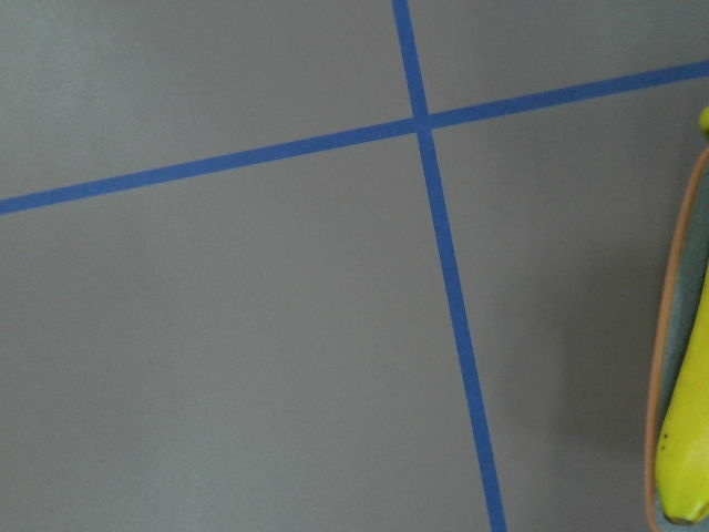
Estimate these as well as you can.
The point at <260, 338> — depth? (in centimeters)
34.3 cm
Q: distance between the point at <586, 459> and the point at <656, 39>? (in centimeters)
27.2 cm
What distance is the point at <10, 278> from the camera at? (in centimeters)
35.4 cm
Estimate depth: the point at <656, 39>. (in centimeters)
32.5 cm
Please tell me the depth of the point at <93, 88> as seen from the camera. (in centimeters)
34.9 cm
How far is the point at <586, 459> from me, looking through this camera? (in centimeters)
33.0 cm
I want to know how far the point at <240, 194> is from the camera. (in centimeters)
34.3 cm
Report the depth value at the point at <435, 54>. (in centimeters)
33.4 cm
